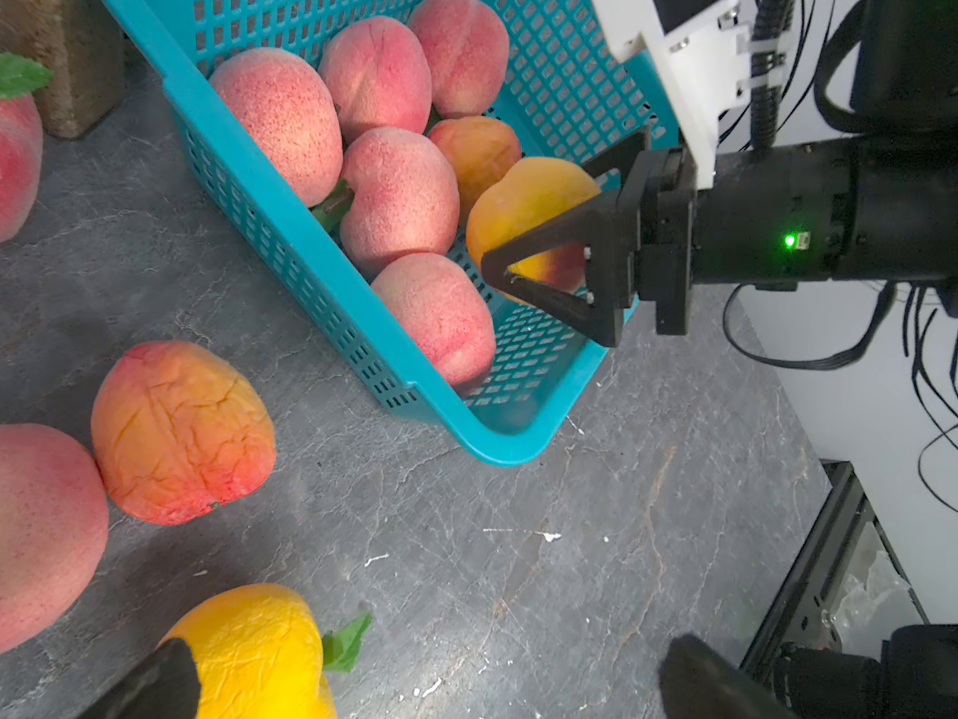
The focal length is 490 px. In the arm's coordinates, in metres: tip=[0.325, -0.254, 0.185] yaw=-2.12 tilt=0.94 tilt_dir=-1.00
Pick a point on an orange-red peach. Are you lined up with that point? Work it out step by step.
Orange-red peach: pixel (182, 433)
Going straight down, the gripper lands at: (280, 616)
Offset right in the picture: about -0.043 m
Offset up in the picture: about 0.062 m
Picture right, in the arm's axes = (cos(yaw), sin(yaw)) = (cos(-2.12), sin(-2.12)) = (-0.522, -0.853)
Picture up, in the arm's axes = (-sin(yaw), cos(yaw)) = (0.853, -0.522)
Move = offset right * picture right + offset up * picture up = -0.043 * (-0.522, -0.853) + 0.062 * (0.853, -0.522) = (0.075, 0.004) m
Target = tip + move = (0.325, -0.254) + (0.075, 0.004) = (0.400, -0.250) m
Length of the move = sqrt(0.075^2 + 0.004^2) = 0.075 m
Lined up (within 0.02 m)? 0.075 >= 0.02, so no
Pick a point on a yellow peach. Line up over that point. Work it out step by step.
Yellow peach: pixel (263, 697)
Going straight down, the gripper lands at: (280, 616)
Offset right in the picture: about -0.004 m
Offset up in the picture: about -0.025 m
Picture right, in the arm's axes = (cos(yaw), sin(yaw)) = (cos(-2.12), sin(-2.12)) = (-0.522, -0.853)
Picture up, in the arm's axes = (-sin(yaw), cos(yaw)) = (0.853, -0.522)
Move = offset right * picture right + offset up * picture up = -0.004 * (-0.522, -0.853) + (-0.025) * (0.853, -0.522) = (-0.019, 0.016) m
Target = tip + move = (0.325, -0.254) + (-0.019, 0.016) = (0.306, -0.238) m
Length of the move = sqrt((-0.019)^2 + 0.016^2) = 0.025 m
Lined up before the move (within 0.02 m)? 0.025 >= 0.02, so no
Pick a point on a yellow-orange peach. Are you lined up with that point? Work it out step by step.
Yellow-orange peach: pixel (528, 193)
Going straight down, the gripper lands at: (280, 616)
Offset right in the picture: about 0.097 m
Offset up in the picture: about 0.187 m
Picture right, in the arm's axes = (cos(yaw), sin(yaw)) = (cos(-2.12), sin(-2.12)) = (-0.522, -0.853)
Picture up, in the arm's axes = (-sin(yaw), cos(yaw)) = (0.853, -0.522)
Move = offset right * picture right + offset up * picture up = 0.097 * (-0.522, -0.853) + 0.187 * (0.853, -0.522) = (0.109, -0.180) m
Target = tip + move = (0.325, -0.254) + (0.109, -0.180) = (0.434, -0.434) m
Length of the move = sqrt(0.109^2 + (-0.180)^2) = 0.210 m
Lined up (within 0.02 m)? 0.210 >= 0.02, so no
